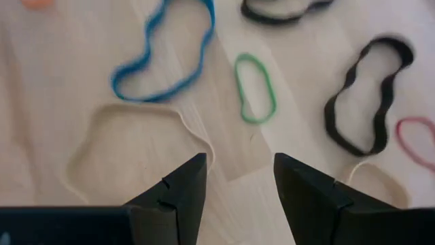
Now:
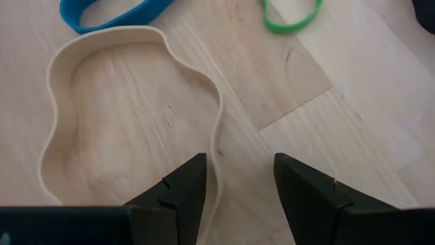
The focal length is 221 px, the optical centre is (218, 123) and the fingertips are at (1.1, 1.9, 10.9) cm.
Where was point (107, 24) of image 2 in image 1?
[141, 98]
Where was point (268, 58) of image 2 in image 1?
[240, 137]
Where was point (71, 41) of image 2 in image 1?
[112, 102]
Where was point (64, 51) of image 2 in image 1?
[105, 106]
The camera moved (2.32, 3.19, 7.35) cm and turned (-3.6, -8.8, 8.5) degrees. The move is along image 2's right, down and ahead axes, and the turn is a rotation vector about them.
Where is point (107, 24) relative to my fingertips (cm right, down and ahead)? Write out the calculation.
Match in image 1: (141, 98)
Lens distortion: small
Without the rotation = (141, 98) rotated by (3.6, 8.8, -8.5) degrees = (173, 94)
Shift in y = 94 − 24 = 70 px
Pixels from centre = 94 − 123 = -29 px
Depth = (focal length × move down − pixels from centre × move ahead) ÷ shift = (221 × 3.19 − (-29) × 7.35) ÷ 70 = (704.99 − (-213.15)) ÷ 70 = 918.14 ÷ 70 = 13.1 cm
Right of the camera = (x − centre x) × depth ÷ focal length = (107 − 218) × 13.1 ÷ 221 = -6.6 cm
Down from the camera = (y − centre y) × depth ÷ focal length = (24 − 123) × 13.1 ÷ 221 = -5.9 cm
Offset = (right, down, depth) − fingertips = (-6.6, -5.9, 13.1) − (1.1, 1.9, 10.9) = (-7.7, -7.8, 2.2) cm
Would the fingertips close on that exact spot? no
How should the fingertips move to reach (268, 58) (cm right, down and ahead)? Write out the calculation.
Match in image 1: (240, 137)
Lens distortion: small
Without the rotation = (240, 137) rotated by (3.6, 8.8, -8.5) degrees = (276, 117)
Shift in y = 117 − 58 = 59 px
Pixels from centre = 117 − 123 = -6 px
Depth = (focal length × move down − pixels from centre × move ahead) ÷ shift = (221 × 3.19 − (-6) × 7.35) ÷ 59 = (704.99 − (-44.1)) ÷ 59 = 749.09 ÷ 59 = 12.7 cm
Right of the camera = (x − centre x) × depth ÷ focal length = (268 − 218) × 12.7 ÷ 221 = 2.9 cm
Down from the camera = (y − centre y) × depth ÷ focal length = (58 − 123) × 12.7 ÷ 221 = -3.7 cm
Offset = (right, down, depth) − fingertips = (2.9, -3.7, 12.7) − (1.1, 1.9, 10.9) = (1.8, -5.6, 1.8) cm
Would the fingertips close on that exact spot? no
